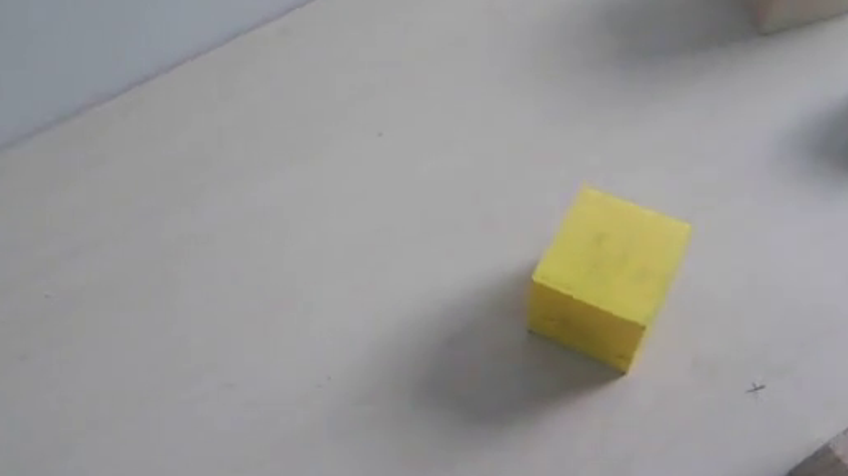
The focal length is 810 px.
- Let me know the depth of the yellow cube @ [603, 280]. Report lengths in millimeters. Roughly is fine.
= 386
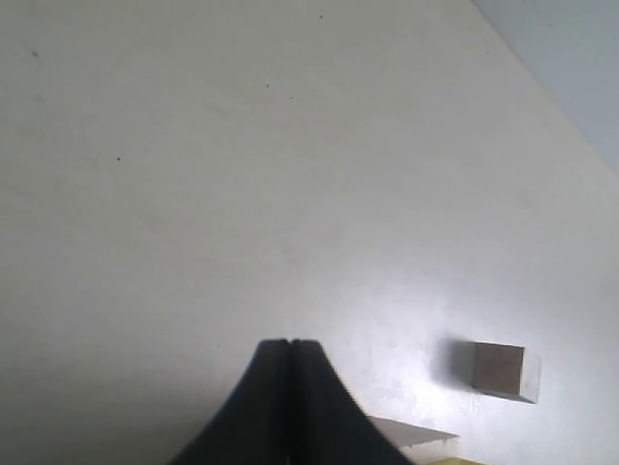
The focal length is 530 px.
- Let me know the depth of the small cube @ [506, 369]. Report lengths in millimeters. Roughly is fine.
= 439
